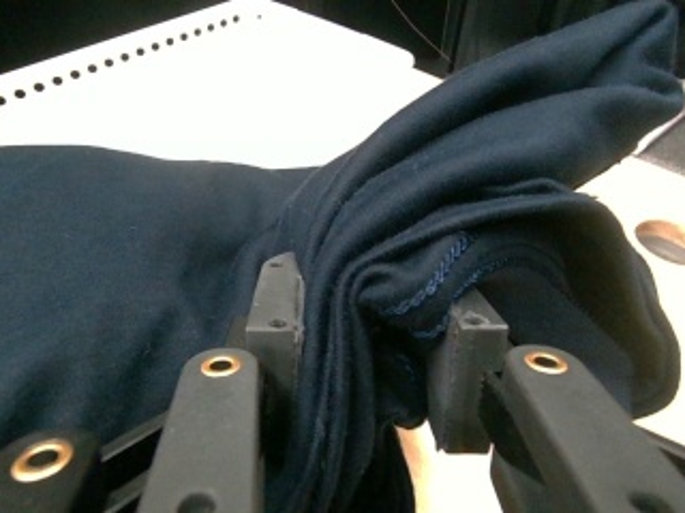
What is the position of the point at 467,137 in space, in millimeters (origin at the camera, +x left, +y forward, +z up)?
(-23, 86, 22)

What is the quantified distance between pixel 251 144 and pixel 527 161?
348mm

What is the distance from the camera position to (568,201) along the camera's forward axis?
0.08 meters

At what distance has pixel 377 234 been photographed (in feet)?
0.27

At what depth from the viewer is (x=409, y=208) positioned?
0.08 meters

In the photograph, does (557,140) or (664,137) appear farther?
(664,137)

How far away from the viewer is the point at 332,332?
0.08m

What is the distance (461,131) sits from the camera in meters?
0.09

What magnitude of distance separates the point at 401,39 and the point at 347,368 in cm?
179.1

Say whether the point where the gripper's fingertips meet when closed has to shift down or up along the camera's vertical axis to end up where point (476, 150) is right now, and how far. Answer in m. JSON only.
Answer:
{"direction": "up", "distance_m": 0.027}

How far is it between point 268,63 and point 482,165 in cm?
46.1

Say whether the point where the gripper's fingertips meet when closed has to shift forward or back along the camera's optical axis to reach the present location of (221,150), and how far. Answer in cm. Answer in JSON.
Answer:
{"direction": "forward", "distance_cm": 28.1}

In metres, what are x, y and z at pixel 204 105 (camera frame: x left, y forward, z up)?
(0.134, 0.442, 0.146)

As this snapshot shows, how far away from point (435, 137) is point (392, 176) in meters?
0.01

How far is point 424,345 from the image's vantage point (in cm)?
8.6

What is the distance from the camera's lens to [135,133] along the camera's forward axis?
405 millimetres

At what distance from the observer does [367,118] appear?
0.43 meters

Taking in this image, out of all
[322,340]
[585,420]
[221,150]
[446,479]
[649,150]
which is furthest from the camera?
[649,150]

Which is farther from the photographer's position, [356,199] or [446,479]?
[446,479]

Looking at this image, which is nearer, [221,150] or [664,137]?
[221,150]

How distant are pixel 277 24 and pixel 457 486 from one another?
423 mm

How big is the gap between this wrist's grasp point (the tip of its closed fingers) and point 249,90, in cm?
40.4

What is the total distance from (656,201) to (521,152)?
0.36 m

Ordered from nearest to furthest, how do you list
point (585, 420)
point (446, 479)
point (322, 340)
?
point (585, 420) < point (322, 340) < point (446, 479)

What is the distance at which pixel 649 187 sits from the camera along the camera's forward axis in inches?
15.31

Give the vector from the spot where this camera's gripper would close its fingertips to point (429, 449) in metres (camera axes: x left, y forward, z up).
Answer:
(-0.042, 0.123, -0.089)

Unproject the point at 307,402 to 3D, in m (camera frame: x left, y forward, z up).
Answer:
(0.006, 0.077, -0.024)
